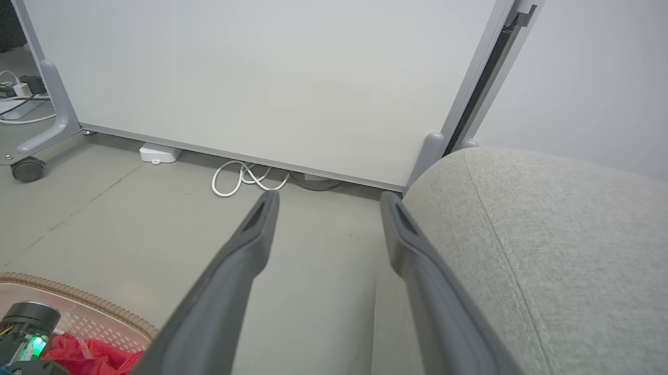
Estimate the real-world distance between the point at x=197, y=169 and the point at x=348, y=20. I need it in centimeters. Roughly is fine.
55
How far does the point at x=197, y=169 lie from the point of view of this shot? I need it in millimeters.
719
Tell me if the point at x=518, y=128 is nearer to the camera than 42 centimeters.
No
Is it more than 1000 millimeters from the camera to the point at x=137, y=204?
No
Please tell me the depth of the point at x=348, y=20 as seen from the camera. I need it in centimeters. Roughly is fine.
46
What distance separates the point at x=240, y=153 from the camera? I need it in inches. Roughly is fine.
26
